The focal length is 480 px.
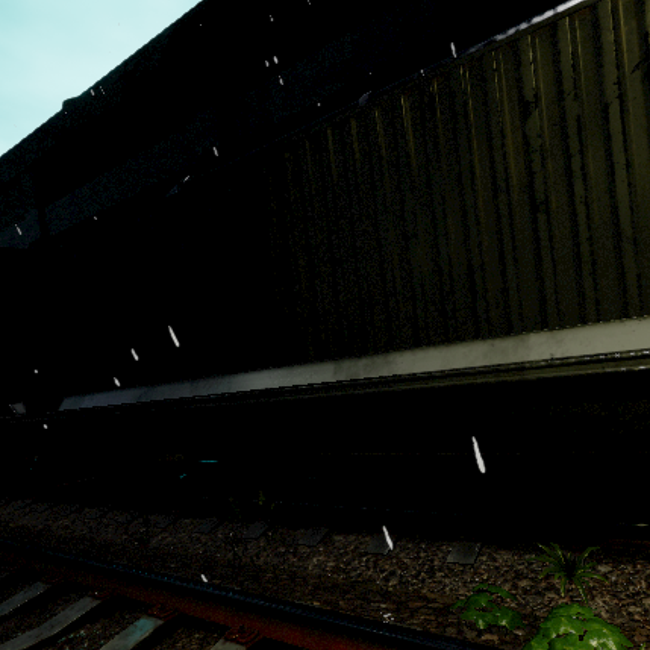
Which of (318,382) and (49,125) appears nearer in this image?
(318,382)

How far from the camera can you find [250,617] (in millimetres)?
2825

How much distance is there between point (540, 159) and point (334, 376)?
2.59m

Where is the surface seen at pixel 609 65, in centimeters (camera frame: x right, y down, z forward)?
(209, -186, 377)

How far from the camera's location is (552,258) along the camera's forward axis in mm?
3917

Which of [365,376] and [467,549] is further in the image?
[365,376]

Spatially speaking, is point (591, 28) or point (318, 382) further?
point (318, 382)

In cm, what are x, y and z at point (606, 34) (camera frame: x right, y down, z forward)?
(207, -209, 379)

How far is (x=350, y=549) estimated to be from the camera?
4.29m

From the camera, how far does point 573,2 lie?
7.02 m

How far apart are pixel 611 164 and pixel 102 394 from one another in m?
6.98

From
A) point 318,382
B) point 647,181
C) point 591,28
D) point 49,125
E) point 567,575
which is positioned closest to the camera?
point 567,575

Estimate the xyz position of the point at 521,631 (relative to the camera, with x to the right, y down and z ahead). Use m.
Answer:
(1.20, 1.86, 2.70)

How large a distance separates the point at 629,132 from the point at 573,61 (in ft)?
2.35

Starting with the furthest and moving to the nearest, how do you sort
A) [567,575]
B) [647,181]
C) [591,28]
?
[591,28]
[647,181]
[567,575]

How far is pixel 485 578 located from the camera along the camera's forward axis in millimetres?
3427

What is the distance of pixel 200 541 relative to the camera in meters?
5.15

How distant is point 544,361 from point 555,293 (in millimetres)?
571

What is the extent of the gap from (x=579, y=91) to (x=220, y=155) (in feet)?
33.0

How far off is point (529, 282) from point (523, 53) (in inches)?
70.8

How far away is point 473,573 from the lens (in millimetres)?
3518

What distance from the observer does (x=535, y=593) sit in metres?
3.14

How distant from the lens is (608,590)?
302 cm
